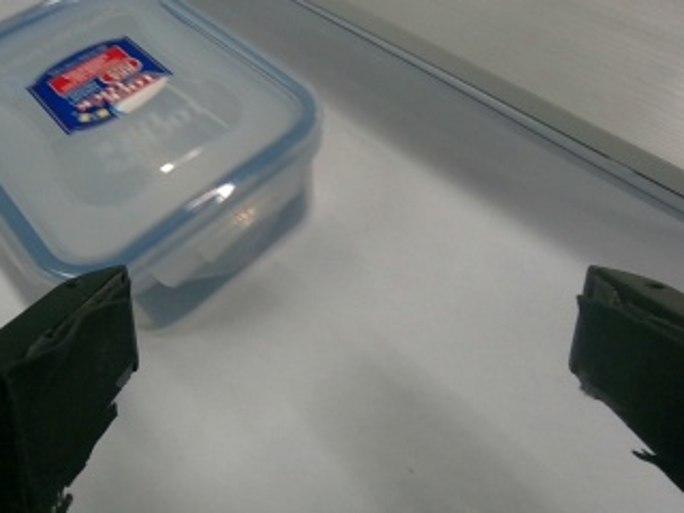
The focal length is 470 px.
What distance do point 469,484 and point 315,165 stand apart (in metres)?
0.13

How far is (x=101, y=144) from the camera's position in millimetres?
130

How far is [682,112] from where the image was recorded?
0.18 m

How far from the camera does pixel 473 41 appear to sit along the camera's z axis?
0.680ft

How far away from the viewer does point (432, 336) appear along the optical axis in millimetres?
154

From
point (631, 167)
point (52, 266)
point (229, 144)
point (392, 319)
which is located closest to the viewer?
point (52, 266)

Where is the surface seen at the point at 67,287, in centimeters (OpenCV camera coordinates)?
(-4.8, 0.5, 7.8)

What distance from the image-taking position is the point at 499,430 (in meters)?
0.14

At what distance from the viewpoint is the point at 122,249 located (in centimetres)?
11.7

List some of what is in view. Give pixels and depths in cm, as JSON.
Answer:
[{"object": "red-and-blue label", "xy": [97, 82], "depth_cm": 14.1}]

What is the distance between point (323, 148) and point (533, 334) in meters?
0.11

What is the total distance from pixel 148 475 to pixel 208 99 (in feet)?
0.37

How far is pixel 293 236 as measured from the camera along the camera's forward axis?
0.17 metres

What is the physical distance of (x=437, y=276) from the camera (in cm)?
16.5

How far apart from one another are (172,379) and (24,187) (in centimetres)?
7.1

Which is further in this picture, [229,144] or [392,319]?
[392,319]

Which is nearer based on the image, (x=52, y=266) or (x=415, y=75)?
(x=52, y=266)

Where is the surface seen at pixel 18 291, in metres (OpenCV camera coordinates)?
(-0.117, 0.013, 0.160)
